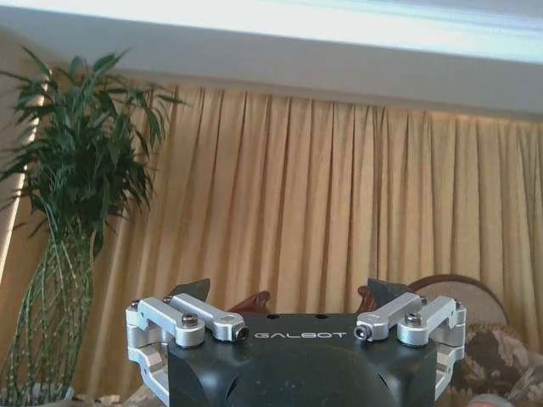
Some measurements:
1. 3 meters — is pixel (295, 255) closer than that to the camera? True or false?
true
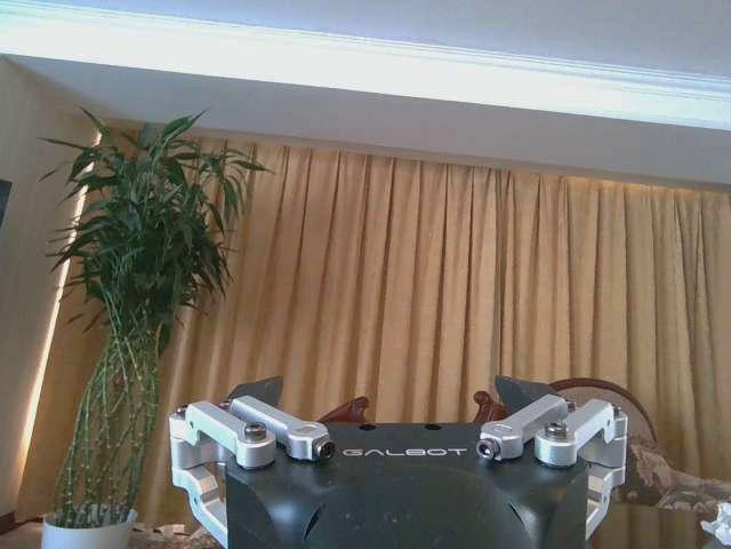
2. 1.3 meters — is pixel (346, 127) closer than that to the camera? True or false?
false
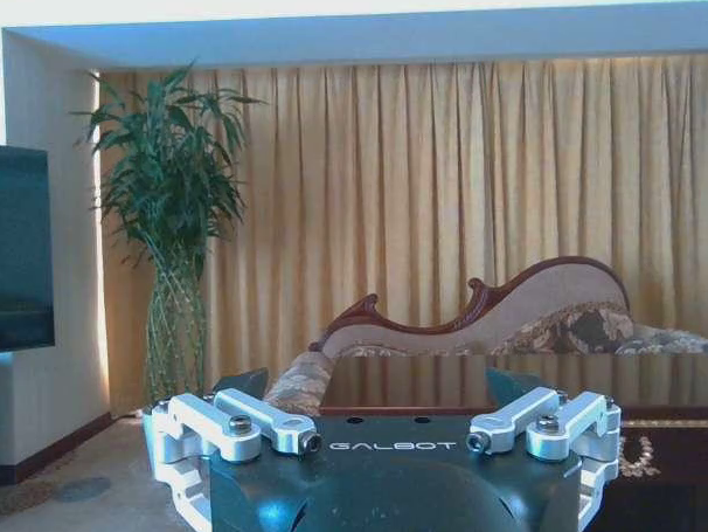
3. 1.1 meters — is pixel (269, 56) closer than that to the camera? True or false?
false
